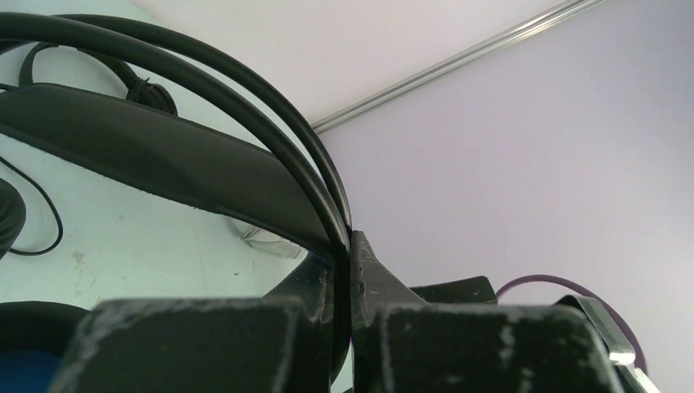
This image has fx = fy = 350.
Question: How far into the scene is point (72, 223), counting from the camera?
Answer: ~0.393 meters

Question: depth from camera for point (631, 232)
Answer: ~0.694 meters

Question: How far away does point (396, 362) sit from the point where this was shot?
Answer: ~0.033 meters

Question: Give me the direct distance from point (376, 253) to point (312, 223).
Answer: ~0.826 meters

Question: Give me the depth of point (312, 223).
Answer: ~0.112 meters

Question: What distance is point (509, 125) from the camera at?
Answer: ~0.837 meters

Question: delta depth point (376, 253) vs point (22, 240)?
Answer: ~0.574 meters

